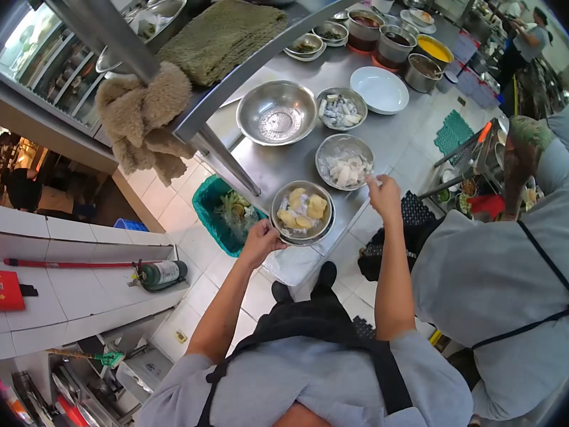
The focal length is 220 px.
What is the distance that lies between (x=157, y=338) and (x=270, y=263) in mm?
1204

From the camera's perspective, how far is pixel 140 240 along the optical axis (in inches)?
46.10

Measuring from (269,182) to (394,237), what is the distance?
0.398m

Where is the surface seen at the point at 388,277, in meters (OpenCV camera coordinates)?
(0.224, 0.138, 0.419)

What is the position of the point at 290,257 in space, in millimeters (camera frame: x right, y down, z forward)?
(32, 223, 1082)

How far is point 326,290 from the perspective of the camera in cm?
127.2

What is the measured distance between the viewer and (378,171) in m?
1.411

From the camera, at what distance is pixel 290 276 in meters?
1.040

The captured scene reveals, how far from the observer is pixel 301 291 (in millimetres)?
1350

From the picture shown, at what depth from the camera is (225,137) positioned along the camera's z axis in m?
0.692

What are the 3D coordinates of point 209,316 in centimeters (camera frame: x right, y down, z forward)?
(-16.6, 23.1, 42.8)

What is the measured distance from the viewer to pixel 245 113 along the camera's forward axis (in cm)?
62.2

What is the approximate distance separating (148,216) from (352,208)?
1.507 m

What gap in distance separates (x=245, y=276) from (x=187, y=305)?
120.7 cm

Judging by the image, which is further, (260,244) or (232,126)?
(232,126)

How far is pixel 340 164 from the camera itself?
60.6cm

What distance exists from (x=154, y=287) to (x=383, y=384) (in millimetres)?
1279

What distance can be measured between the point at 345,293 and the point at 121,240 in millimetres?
1441

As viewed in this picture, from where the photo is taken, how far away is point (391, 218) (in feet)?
1.466
